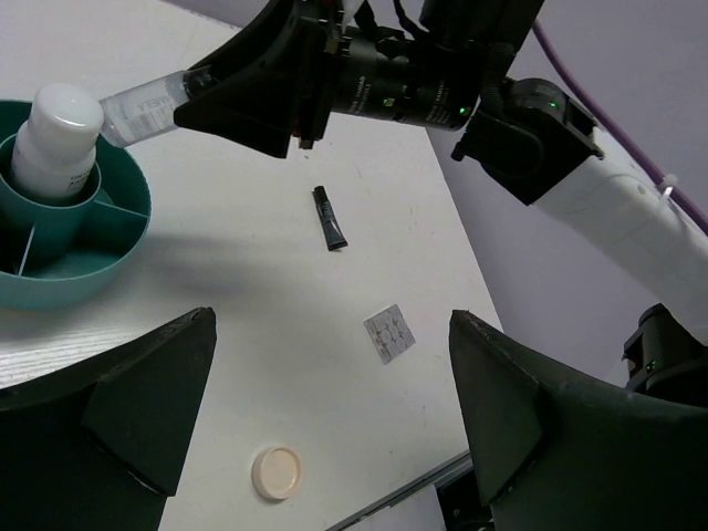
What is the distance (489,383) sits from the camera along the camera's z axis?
0.347ft

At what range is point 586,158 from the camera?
28.1cm

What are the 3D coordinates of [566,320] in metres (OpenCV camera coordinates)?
(0.416, 0.095, 0.812)

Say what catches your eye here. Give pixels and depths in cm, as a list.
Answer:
- black tube (329, 218): 62.3 cm

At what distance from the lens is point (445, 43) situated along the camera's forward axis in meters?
0.274

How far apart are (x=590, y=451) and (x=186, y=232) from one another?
47.4 cm

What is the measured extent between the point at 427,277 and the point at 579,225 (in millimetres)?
438

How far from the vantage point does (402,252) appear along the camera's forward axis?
72.8 cm

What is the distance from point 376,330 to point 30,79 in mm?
490

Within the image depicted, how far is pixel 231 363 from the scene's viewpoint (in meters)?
0.457

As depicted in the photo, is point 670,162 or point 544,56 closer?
point 670,162

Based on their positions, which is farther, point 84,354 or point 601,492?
point 84,354

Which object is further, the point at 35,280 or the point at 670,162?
the point at 670,162

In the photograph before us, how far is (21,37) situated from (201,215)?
249 millimetres

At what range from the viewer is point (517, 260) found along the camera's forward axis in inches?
34.48

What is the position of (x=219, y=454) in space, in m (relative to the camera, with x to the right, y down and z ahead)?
(-0.121, 0.177, 0.414)

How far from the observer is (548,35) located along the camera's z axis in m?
0.820

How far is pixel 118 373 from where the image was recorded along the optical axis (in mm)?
90
